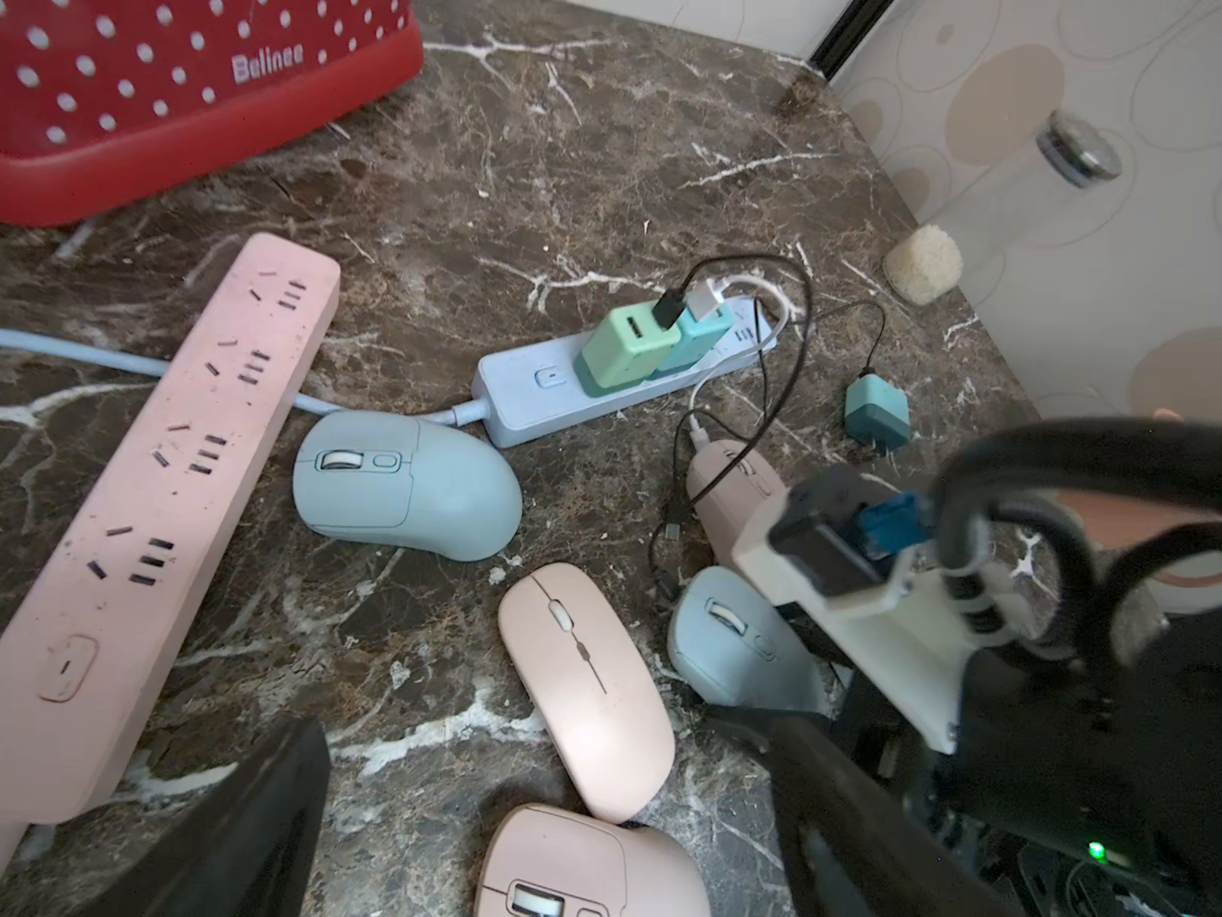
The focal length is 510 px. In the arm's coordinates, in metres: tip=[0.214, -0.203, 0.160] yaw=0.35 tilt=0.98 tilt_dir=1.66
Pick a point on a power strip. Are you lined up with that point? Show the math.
Power strip: at (31, 753)
Going straight down, the gripper lands at: (415, 738)
Offset right in the image ≈ -0.119 m
Offset up in the image ≈ -0.002 m
Image right, in the arm's axes = (cos(yaw), sin(yaw)) = (cos(0.35), sin(0.35)) = (0.939, 0.343)
Image up, in the arm's axes = (-sin(yaw), cos(yaw)) = (-0.343, 0.939)
Move = offset right × image right + offset up × image up = -0.119 × (0.939, 0.343) + (-0.002) × (-0.343, 0.939) = (-0.111, -0.043) m
Target = tip + move = (0.214, -0.203) + (-0.111, -0.043) = (0.103, -0.246) m
Length of the move = √((-0.111)² + (-0.043)²) = 0.119 m
Lined up (within 0.02 m)? 0.119 ≥ 0.02, so no
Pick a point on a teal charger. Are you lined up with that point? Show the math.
Teal charger: at (877, 406)
Going straight down, the gripper lands at: (415, 738)
Offset right in the image ≈ 0.321 m
Offset up in the image ≈ 0.210 m
Image right, in the arm's axes = (cos(yaw), sin(yaw)) = (cos(0.35), sin(0.35)) = (0.939, 0.343)
Image up, in the arm's axes = (-sin(yaw), cos(yaw)) = (-0.343, 0.939)
Move = offset right × image right + offset up × image up = 0.321 × (0.939, 0.343) + 0.210 × (-0.343, 0.939) = (0.229, 0.307) m
Target = tip + move = (0.214, -0.203) + (0.229, 0.307) = (0.443, 0.104) m
Length of the move = √(0.229² + 0.307²) = 0.383 m
Lined up (within 0.02 m)? 0.383 ≥ 0.02, so no
